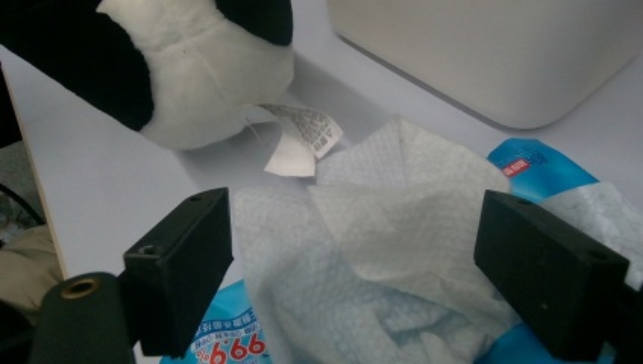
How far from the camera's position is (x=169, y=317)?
0.07m

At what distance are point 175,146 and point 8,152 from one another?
1.75 m

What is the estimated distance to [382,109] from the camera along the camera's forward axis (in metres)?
0.28

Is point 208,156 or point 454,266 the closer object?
point 454,266

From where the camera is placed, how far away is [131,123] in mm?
211

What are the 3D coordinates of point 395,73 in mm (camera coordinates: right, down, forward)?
(68, -100, 302)

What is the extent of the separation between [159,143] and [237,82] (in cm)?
7.0

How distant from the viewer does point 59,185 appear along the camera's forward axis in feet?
0.95

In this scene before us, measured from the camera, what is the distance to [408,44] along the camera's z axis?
266 millimetres

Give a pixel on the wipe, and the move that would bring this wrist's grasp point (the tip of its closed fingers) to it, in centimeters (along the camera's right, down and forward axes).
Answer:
(379, 220), offset (1.1, 0.7, 0.1)

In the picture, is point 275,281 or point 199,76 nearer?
point 275,281

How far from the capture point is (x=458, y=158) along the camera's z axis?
0.400 ft

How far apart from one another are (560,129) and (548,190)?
138 mm

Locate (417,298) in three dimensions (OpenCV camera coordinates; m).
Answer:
(0.034, 0.041, 0.115)

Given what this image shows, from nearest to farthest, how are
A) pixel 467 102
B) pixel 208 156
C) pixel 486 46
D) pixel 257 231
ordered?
pixel 257 231
pixel 486 46
pixel 467 102
pixel 208 156

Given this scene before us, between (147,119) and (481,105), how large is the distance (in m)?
0.23

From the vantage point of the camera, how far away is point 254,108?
241 mm

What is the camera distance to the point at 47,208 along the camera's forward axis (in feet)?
0.91
